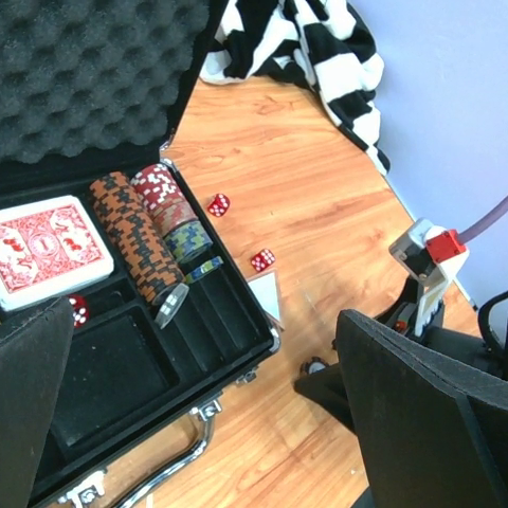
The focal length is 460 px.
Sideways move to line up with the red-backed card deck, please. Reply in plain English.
Should be 0.122 meters left.
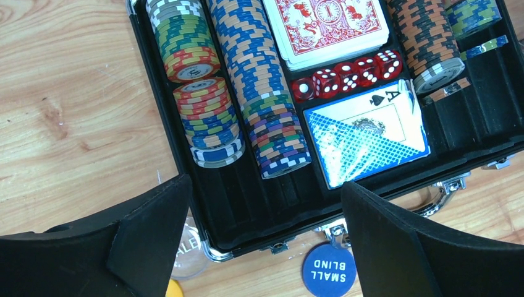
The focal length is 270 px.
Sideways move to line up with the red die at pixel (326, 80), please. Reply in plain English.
Should be 0.045 meters right.
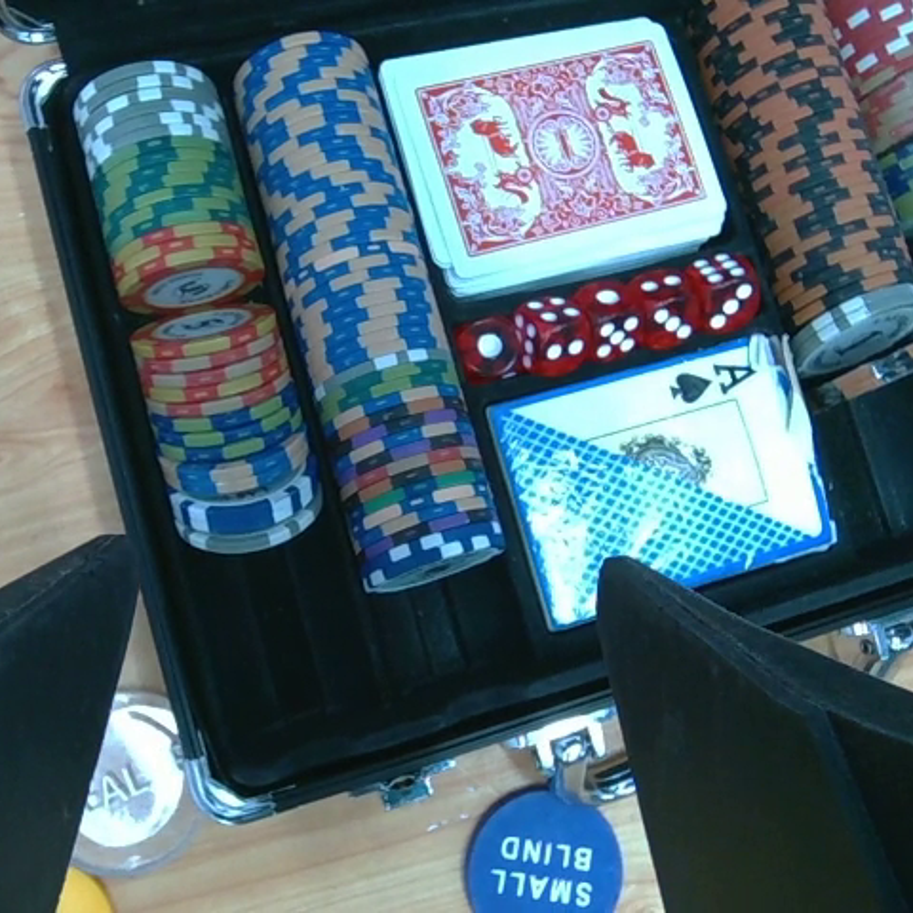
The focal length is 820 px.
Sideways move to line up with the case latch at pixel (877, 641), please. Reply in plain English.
Should be 0.150 meters right.
